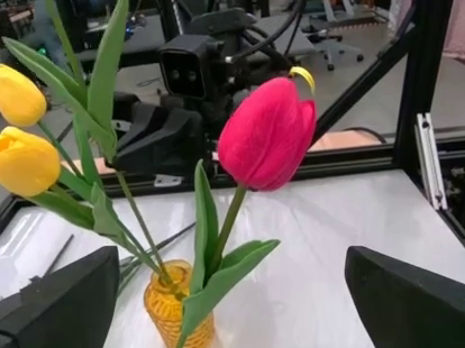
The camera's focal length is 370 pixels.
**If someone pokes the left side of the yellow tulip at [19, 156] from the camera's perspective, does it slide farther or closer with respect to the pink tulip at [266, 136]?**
Closer

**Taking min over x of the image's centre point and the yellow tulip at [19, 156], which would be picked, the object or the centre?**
The object

